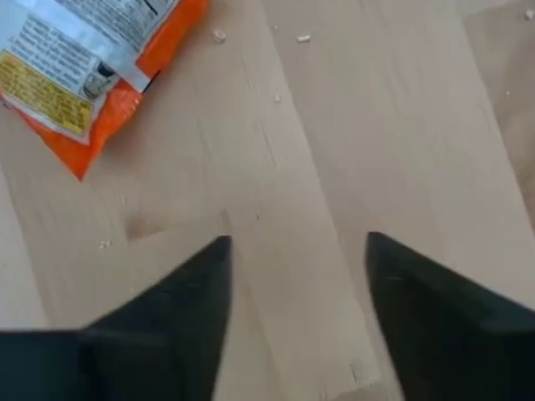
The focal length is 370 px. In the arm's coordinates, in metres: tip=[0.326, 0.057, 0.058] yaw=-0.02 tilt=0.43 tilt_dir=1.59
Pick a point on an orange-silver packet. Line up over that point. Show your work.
Orange-silver packet: at (6, 36)
Where the gripper would land: (288, 245)
Offset right in the picture ≈ -0.095 m
Offset up in the picture ≈ 0.071 m
Picture right, in the arm's axes = (cos(yaw), sin(yaw)) = (cos(-0.02), sin(-0.02)) = (1.000, -0.020)
Picture up, in the arm's axes = (-sin(yaw), cos(yaw)) = (0.020, 1.000)
Move = offset right * picture right + offset up * picture up = -0.095 * (1.000, -0.020) + 0.071 * (0.020, 1.000) = (-0.094, 0.073) m
New position = tip + move = (0.326, 0.057) + (-0.094, 0.073) = (0.232, 0.130) m
Length of the move = sqrt((-0.094)^2 + 0.073^2) = 0.119 m
Lined up before moving (within 0.02 m)? 0.119 >= 0.02, so no
